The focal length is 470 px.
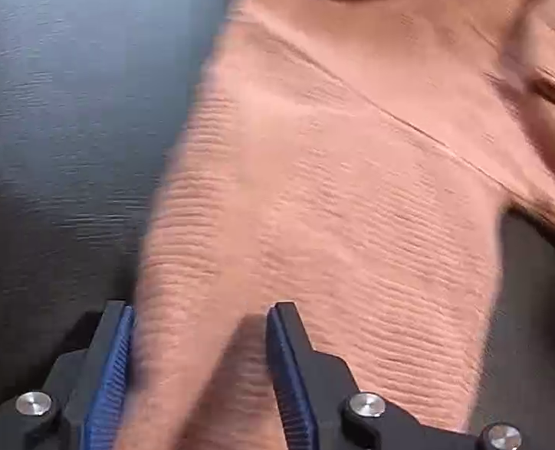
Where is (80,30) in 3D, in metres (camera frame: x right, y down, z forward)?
(-0.084, -0.084, 0.180)

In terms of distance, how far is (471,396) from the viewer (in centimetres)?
15.0

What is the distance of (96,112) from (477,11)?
0.710ft

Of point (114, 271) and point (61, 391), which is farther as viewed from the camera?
point (114, 271)

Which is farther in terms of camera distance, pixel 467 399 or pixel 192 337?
pixel 467 399

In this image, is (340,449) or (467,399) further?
(467,399)

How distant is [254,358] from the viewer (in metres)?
0.121

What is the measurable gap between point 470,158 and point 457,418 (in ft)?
0.385

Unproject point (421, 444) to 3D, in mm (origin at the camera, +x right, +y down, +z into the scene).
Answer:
(25, 36, 70)

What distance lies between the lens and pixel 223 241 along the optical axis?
13.2cm

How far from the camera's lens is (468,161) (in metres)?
0.205

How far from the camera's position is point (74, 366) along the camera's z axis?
87mm

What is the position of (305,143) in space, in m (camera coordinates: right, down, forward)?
(0.010, -0.029, 0.166)

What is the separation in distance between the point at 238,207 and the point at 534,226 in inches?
6.81

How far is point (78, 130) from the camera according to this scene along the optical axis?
0.158m

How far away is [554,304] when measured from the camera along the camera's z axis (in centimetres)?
21.0

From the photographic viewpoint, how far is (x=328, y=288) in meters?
0.143

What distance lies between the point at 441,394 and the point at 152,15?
0.198 metres

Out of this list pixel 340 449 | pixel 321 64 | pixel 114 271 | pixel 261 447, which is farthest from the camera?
pixel 321 64

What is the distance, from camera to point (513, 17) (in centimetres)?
24.0

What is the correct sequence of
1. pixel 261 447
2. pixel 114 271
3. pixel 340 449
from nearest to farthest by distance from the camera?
pixel 340 449 < pixel 261 447 < pixel 114 271

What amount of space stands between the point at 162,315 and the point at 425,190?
117 mm

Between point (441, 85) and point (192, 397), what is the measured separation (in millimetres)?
187
